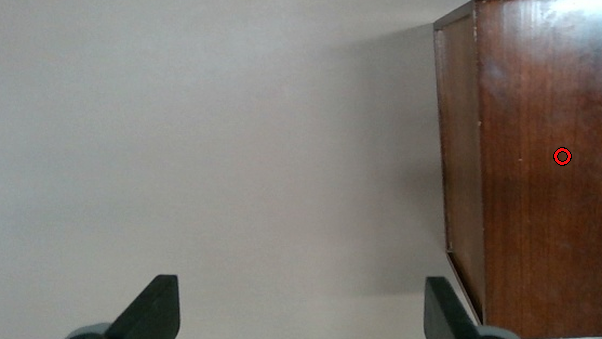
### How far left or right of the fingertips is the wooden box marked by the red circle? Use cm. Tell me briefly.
Estimate: 23.1cm right.

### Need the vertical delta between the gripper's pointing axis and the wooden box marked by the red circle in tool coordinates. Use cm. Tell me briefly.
Approximately 2.7cm up.

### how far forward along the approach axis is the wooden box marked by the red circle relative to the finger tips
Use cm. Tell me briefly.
23.1cm more.

